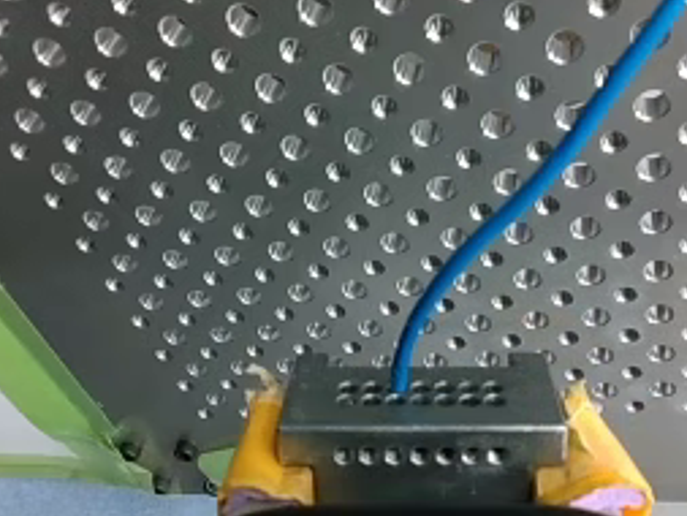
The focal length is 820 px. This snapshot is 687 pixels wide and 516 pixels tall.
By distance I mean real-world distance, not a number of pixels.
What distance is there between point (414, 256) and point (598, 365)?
0.272ft

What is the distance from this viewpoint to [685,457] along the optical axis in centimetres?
31.9

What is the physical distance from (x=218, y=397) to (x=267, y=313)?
0.232ft

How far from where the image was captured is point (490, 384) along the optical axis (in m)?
0.119

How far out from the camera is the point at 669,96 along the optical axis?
0.693ft

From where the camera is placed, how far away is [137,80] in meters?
0.243

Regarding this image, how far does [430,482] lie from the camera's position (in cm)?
11.5

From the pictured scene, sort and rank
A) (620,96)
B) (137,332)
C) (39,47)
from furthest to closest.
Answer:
(137,332), (39,47), (620,96)

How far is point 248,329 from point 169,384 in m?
0.060

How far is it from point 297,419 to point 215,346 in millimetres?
217

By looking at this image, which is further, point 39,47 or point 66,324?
point 66,324

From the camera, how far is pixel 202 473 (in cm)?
40.3

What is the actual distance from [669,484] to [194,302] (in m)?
0.211

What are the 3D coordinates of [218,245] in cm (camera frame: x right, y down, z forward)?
(-4.3, -0.4, 28.6)

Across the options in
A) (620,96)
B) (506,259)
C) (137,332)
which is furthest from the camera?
(137,332)

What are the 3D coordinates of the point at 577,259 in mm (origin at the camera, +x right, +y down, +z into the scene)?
(75, 0, 258)

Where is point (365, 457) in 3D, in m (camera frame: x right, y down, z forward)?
(0.003, 0.028, 0.114)

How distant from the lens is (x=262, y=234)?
0.277 m

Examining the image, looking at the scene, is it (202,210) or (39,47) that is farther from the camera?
(202,210)

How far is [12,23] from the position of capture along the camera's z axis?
23.9cm

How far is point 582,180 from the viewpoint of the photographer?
9.35 inches

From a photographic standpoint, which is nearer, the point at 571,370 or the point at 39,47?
the point at 39,47

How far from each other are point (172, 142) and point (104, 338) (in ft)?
0.375
